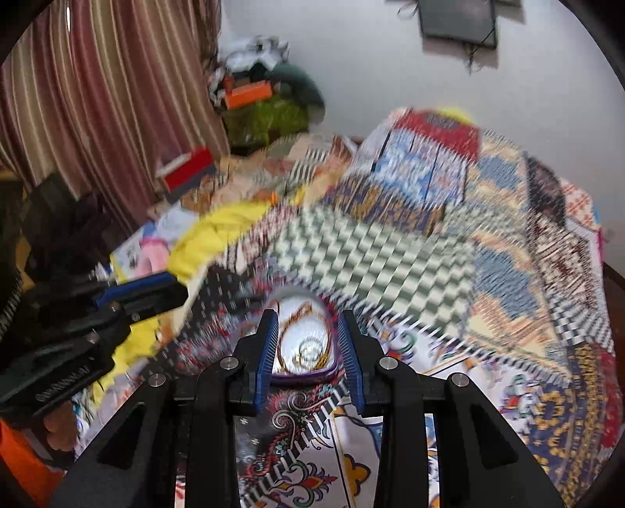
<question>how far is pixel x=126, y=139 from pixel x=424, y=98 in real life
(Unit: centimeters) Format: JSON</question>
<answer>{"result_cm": 183.0}</answer>
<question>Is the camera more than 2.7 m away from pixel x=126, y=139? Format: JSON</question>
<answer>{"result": false}</answer>
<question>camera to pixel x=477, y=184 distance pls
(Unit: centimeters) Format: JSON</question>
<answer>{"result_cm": 42.6}</answer>
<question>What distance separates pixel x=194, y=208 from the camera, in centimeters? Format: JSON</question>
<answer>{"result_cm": 74.1}</answer>
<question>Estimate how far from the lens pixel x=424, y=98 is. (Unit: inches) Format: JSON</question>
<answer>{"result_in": 39.5}</answer>
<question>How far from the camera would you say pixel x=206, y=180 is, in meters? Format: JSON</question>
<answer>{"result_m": 0.850}</answer>
